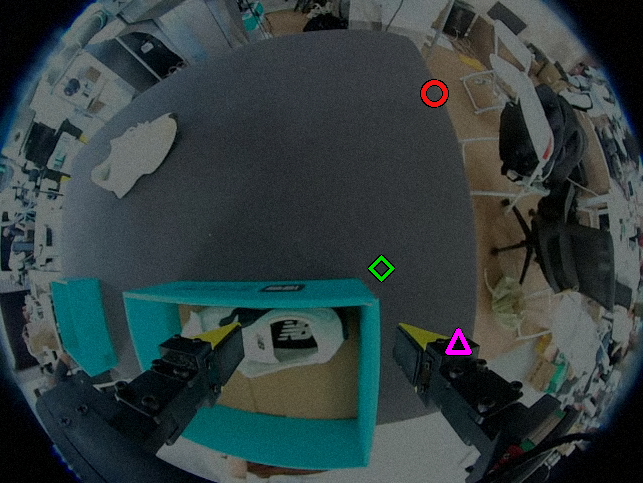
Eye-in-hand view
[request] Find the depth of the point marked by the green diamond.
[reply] The range from the camera to the point marked by the green diamond is 33.5 cm.
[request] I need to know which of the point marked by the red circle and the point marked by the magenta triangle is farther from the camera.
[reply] For the point marked by the red circle versus the point marked by the magenta triangle, the deeper object is the point marked by the red circle.
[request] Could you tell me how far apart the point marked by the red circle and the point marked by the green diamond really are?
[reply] From the point marked by the red circle to the point marked by the green diamond it is 40.9 cm.
